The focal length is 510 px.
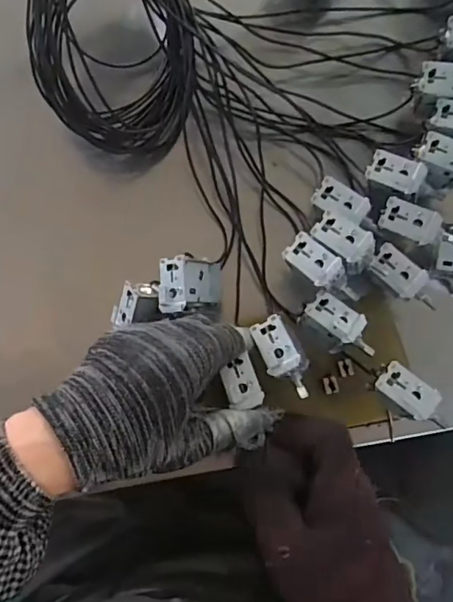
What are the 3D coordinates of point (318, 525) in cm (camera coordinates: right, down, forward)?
(5.6, 13.7, 30.8)

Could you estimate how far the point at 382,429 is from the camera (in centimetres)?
39.7

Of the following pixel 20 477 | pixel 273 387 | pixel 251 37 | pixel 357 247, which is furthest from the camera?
pixel 251 37

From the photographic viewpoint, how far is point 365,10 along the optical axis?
17.87 inches

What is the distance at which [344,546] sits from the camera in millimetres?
301

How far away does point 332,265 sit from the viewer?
33.7 centimetres

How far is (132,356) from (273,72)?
0.29 meters

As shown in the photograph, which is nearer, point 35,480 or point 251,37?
point 35,480

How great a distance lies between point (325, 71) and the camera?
0.44m

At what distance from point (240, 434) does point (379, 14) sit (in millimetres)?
380

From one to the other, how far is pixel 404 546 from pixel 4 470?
1.111 ft

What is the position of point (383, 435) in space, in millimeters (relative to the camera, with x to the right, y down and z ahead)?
(123, 106, 397)

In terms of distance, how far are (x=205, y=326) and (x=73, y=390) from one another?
0.287 ft

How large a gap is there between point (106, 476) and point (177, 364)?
72 millimetres

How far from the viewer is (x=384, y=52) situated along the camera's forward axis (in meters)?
0.45

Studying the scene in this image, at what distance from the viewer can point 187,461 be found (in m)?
0.30

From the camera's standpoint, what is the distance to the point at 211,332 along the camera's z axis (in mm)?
314

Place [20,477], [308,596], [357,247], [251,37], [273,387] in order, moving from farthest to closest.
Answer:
1. [251,37]
2. [273,387]
3. [357,247]
4. [308,596]
5. [20,477]

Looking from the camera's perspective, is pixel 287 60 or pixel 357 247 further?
pixel 287 60

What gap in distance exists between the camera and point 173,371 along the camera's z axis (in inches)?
11.18

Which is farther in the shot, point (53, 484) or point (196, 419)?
point (196, 419)

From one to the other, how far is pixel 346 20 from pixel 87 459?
42.4 cm

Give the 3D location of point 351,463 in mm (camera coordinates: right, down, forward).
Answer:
(78, 101, 315)
